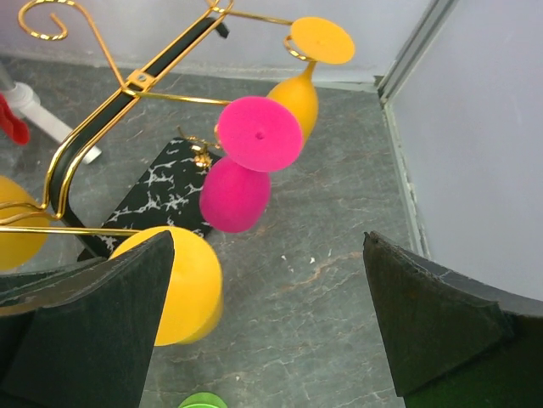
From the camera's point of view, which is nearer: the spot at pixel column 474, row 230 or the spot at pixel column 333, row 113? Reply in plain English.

It looks like the spot at pixel column 474, row 230 is nearer.

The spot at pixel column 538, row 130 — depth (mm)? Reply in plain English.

The spot at pixel column 538, row 130 sits about 411 millimetres away.

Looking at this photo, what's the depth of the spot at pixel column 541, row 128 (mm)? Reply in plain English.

Roughly 406 millimetres.

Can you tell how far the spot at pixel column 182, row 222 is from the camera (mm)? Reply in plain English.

Somewhere near 512 millimetres.

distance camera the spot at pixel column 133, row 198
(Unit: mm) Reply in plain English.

It's 517 millimetres away.

